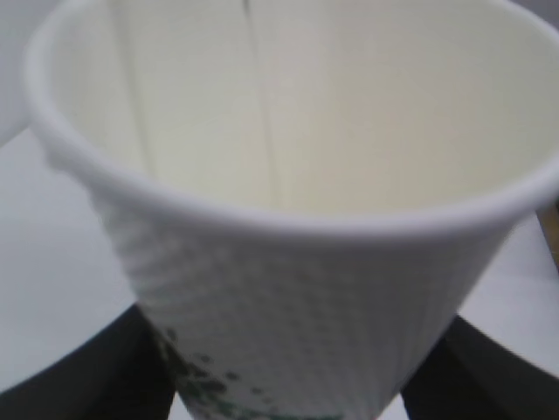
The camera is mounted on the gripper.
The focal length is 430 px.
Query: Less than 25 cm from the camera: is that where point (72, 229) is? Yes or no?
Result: No.
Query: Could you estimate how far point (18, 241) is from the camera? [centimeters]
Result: 37.8 cm.
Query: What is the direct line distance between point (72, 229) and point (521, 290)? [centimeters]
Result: 37.6 cm.
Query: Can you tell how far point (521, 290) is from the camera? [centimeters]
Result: 32.8 cm.
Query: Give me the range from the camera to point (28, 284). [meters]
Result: 0.338 m.
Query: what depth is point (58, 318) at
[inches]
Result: 12.3 in.
